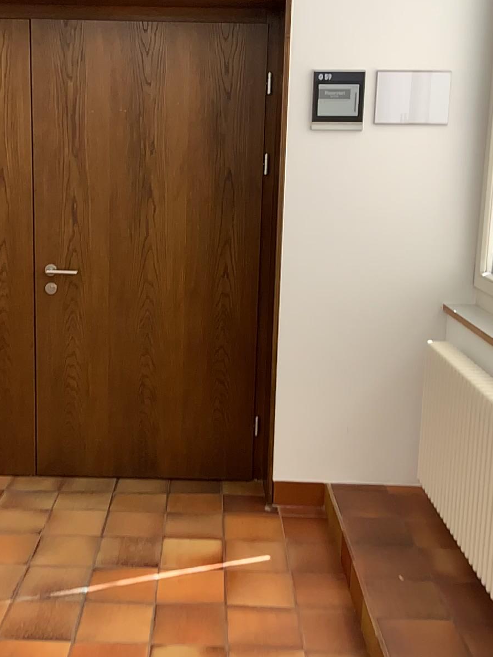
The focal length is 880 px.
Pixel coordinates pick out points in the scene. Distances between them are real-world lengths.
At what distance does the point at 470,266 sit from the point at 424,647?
1701mm

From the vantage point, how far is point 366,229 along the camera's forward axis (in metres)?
3.77

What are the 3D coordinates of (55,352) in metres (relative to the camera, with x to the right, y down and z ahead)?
(-0.89, 0.12, 4.10)

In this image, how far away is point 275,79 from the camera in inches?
154

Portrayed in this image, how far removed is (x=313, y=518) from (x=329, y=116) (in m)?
1.70

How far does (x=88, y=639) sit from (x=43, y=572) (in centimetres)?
48

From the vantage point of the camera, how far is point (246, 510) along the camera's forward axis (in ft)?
12.8

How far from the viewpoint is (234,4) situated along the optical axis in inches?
148

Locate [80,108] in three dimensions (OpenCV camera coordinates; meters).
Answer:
(-0.74, -0.98, 3.87)

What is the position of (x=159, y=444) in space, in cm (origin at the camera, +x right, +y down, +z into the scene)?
(-42, 55, 422)

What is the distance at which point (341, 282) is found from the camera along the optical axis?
3814 millimetres

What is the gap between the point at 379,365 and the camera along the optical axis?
12.8 ft

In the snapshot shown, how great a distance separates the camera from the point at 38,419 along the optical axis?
4.16 m

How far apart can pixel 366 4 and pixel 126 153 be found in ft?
3.96

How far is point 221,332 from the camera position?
4.12m

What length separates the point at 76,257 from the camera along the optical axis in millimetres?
4012
